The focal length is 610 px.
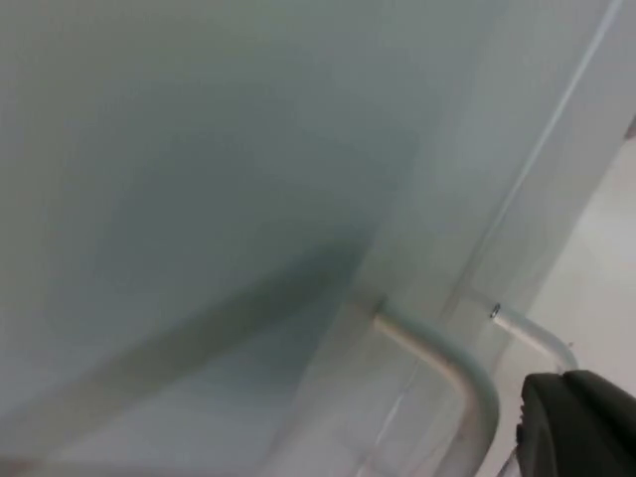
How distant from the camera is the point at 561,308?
0.763ft

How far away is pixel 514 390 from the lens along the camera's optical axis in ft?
0.797

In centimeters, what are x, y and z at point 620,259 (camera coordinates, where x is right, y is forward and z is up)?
(10.8, 22.3, -0.4)

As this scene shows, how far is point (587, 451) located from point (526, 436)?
29 mm

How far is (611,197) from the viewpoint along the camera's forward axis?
22.5 centimetres

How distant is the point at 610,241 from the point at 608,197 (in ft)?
0.054

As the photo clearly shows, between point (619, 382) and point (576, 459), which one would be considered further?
point (619, 382)

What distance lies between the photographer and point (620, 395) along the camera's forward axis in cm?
10.6

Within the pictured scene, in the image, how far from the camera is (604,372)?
0.732 feet

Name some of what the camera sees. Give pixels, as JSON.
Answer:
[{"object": "rounded metal drawer handle", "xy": [467, 373]}]

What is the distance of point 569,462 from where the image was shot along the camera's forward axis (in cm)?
8.5

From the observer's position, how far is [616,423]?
96 millimetres

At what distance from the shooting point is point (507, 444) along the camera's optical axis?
242 mm

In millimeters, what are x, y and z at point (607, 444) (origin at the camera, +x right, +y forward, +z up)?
(41, 89, -28)

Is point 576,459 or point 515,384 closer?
point 576,459
